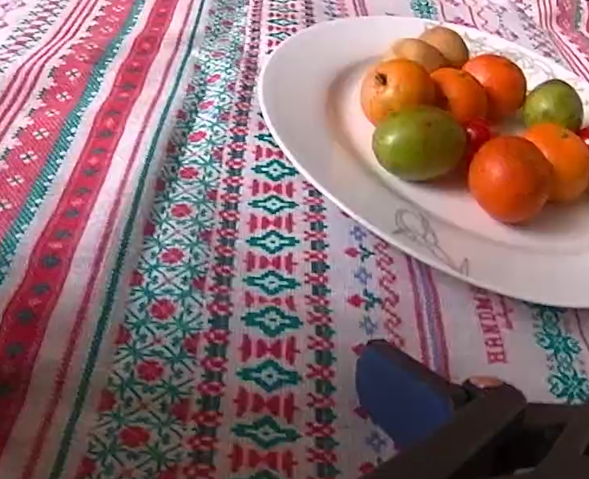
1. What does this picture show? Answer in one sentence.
A white plate of small orange, green, red and tan fruits sits on a patterned tablecloth, with part of a dark gripper with a blue pad in the foreground.
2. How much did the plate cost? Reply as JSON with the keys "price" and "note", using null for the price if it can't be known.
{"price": null, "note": "The photo doesn't show what the plate cost, so I can't tell."}
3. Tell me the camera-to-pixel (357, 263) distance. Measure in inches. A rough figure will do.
8
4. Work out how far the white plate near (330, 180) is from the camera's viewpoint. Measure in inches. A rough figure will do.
8
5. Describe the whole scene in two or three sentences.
A white plate with a faint grey design on its rim holds a small pile of round and oval fruits in orange, green, red and tan. It rests on a white cloth covered in red, green and blue woven-looking patterns and stripes. A dark gripper with a blue pad reaches in from the bottom right.
